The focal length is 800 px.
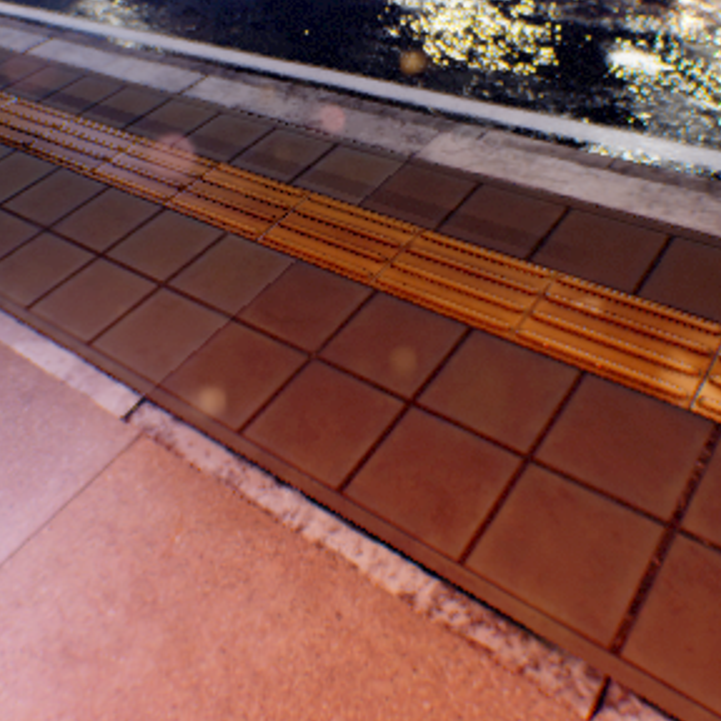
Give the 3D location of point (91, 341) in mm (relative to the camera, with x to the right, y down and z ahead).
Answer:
(-869, -76, 2575)

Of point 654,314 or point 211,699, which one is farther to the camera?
point 654,314

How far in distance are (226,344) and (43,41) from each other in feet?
10.3

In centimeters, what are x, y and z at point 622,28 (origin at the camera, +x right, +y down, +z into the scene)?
(141, -179, 411)

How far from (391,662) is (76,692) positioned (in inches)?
26.3

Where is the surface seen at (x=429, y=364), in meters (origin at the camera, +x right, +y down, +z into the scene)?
(0.19, -0.01, 2.34)

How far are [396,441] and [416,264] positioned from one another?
2.34ft

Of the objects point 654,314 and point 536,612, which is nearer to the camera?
point 536,612

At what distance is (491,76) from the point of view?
3914mm

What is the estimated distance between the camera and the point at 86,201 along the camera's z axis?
125 inches

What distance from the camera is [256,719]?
175cm

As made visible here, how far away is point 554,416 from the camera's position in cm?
216

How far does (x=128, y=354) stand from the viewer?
2.51 metres

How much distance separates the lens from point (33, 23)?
533 centimetres

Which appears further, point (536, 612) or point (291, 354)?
point (291, 354)

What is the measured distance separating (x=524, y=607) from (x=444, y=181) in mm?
1625

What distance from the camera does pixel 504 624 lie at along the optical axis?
182 cm

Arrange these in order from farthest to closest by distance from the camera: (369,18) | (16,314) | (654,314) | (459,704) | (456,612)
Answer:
(369,18) > (16,314) > (654,314) > (456,612) > (459,704)

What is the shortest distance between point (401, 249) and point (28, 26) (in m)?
4.11

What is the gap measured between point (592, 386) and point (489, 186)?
99 cm

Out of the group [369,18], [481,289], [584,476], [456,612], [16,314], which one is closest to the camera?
[456,612]

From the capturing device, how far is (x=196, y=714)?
1.77 m

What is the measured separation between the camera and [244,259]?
278 centimetres
